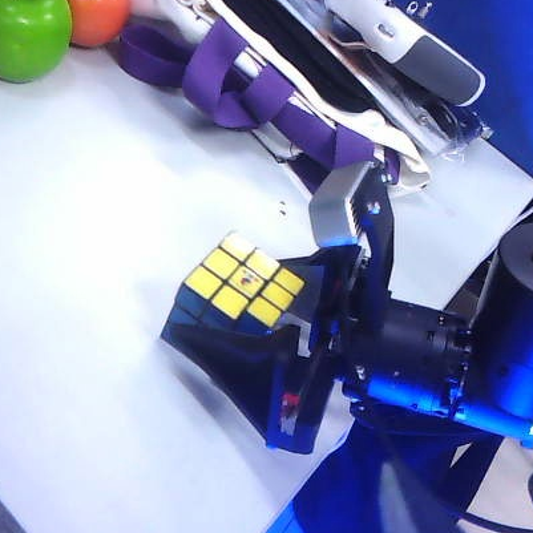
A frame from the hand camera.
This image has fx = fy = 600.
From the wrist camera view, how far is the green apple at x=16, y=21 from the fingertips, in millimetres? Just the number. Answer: 408
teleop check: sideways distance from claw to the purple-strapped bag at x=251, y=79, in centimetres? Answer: 1.8 right
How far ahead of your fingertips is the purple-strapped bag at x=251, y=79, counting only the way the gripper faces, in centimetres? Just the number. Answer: 44.0
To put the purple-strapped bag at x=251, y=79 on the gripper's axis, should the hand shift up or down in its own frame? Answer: down
